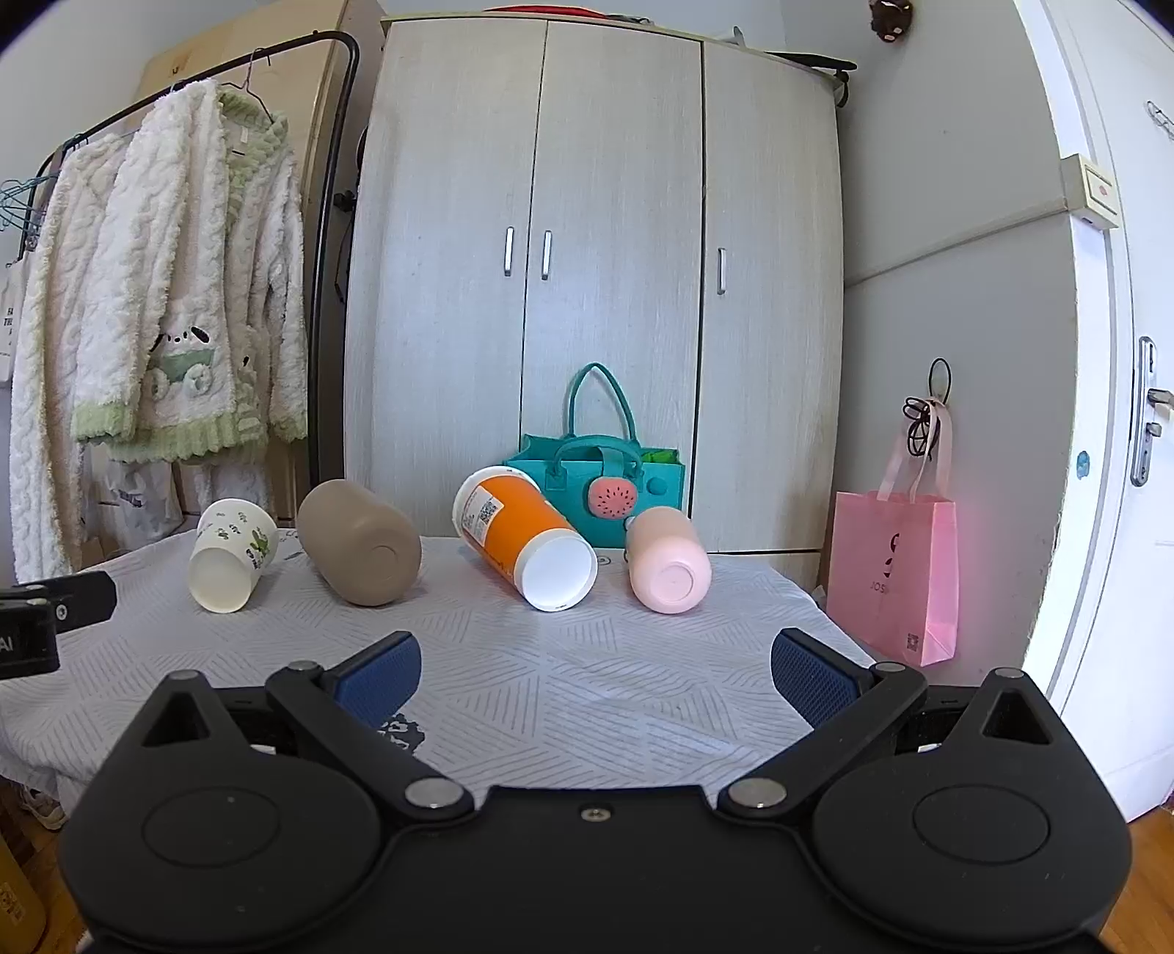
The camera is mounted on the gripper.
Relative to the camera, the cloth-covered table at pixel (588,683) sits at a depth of 29.1 centimeters.
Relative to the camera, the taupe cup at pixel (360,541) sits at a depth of 34.4 centimeters.
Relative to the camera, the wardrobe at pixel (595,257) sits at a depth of 98.3 centimeters.
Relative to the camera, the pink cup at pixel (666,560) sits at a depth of 38.1 centimeters.
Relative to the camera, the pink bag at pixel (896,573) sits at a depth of 81.1 centimeters.
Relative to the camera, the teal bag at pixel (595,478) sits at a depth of 86.8 centimeters.
